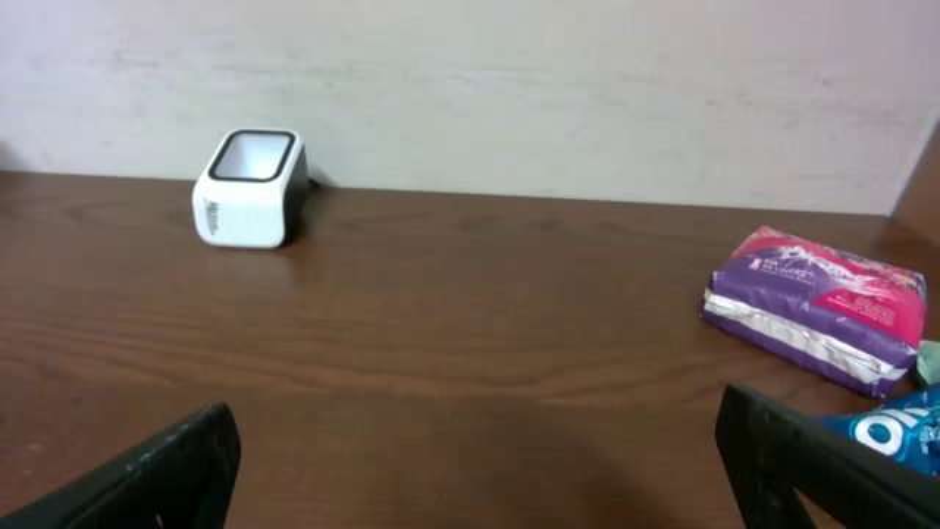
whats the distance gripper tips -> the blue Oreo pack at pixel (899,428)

0.307 metres

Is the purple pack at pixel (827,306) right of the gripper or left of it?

right

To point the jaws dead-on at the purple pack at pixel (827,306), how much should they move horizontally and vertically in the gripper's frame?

0.257 metres to the right, 0.097 metres down

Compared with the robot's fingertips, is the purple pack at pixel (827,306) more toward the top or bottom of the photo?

top

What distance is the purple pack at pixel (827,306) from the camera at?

0.337 metres

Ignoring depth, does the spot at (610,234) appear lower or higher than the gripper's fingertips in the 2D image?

higher

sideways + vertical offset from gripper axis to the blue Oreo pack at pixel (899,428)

0.246 metres to the right, 0.126 metres down

